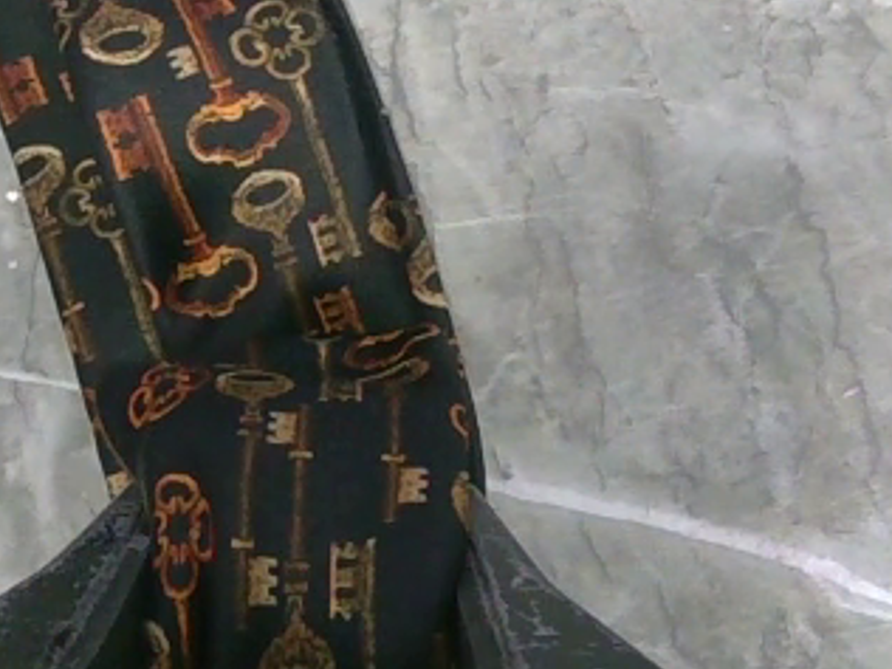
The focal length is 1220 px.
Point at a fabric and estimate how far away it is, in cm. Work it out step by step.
Pixel: (221, 204)
Edge pixels: (58, 296), (414, 198)
Apparent size = sqrt((414 - 58)**2 + (296 - 198)**2) = 369 px
Physical size ~ 5.0 cm
Distance = focal length * physical size / apparent size = 1220 * 5.0 / 369 = 16.5 cm
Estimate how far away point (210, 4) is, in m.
0.17
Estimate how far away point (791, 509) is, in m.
0.15
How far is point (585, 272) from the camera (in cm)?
15.7
